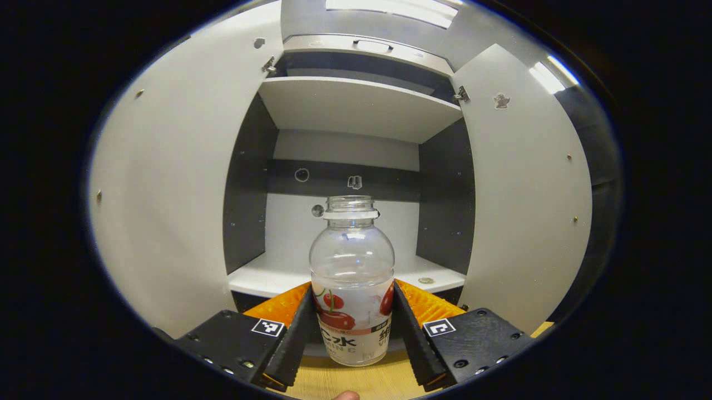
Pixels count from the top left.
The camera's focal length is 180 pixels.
What is the distance between the camera and the bottle located at (352, 278)? Use a full sentence.
=> The camera depth at the bottle located at (352, 278) is 9.5 cm.
Are the camera and the point at (397, 334) more than 4 cm apart?
=> yep
The point at (290, 210) farther than the point at (255, 195) by? Use a full sentence.
=> The point at (290, 210) sits deeper in the scene than the point at (255, 195), by 10.0 cm.
Estimate the camera's range to the point at (257, 141). Use a full sentence.
=> The estimated depth of the point at (257, 141) from the camera is 33.2 cm.
Could you estimate how far the point at (399, 262) is from the camera? Use a full sentence.
=> The point at (399, 262) lies at roughly 46.7 cm from the camera.
Estimate the distance from the camera to the point at (379, 324). Use a full sentence.
=> The image puts the point at (379, 324) at a depth of 9.7 cm.
If you stretched a string from the bottle located at (352, 278) straight to the point at (397, 334), how long would it be? Use a full sentence.
=> The direct distance between the bottle located at (352, 278) and the point at (397, 334) works out to 6.5 cm.
